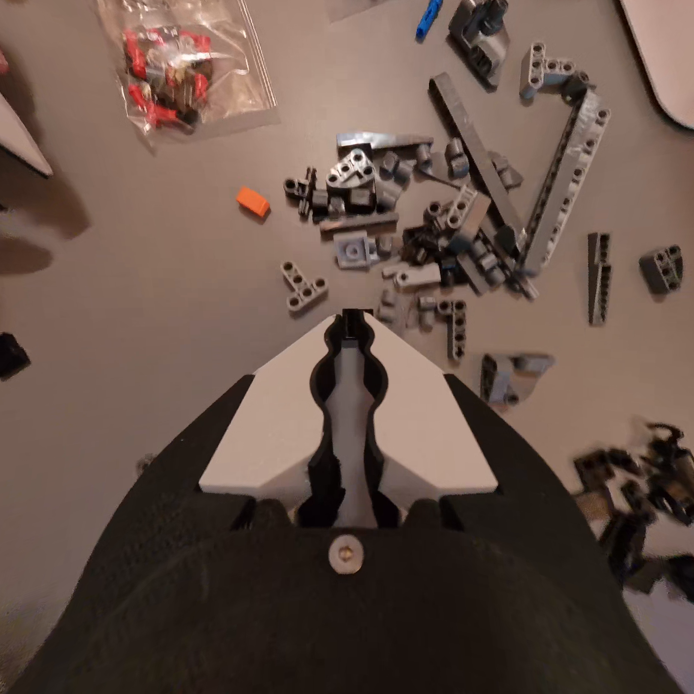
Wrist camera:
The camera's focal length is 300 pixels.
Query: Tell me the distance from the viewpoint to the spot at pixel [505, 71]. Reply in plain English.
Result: The depth is 15.8 cm.
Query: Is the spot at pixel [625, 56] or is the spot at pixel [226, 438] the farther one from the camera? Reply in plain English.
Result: I think the spot at pixel [625, 56].
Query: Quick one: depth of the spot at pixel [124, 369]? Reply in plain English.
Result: Somewhere near 15.6 cm.
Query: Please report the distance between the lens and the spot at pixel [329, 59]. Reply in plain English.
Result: Estimated at 15.6 cm.
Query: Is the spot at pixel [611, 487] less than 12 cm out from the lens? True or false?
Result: false
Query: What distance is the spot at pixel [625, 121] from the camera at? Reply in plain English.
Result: Looks like 15.9 cm.
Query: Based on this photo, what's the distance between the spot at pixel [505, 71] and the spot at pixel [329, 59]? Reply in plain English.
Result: roughly 9.3 cm
